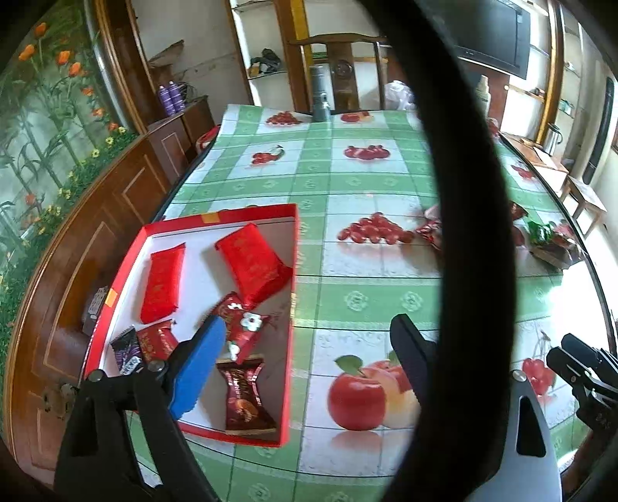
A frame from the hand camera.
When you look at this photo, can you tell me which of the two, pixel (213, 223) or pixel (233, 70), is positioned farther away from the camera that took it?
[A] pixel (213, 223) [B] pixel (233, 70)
[B]
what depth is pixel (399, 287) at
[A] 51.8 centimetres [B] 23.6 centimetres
[B]
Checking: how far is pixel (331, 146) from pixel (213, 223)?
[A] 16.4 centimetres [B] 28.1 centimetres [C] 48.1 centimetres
[B]
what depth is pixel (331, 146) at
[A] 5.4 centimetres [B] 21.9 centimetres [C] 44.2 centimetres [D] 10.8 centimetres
[C]
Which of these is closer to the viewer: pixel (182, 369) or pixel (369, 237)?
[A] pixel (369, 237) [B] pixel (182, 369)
[B]
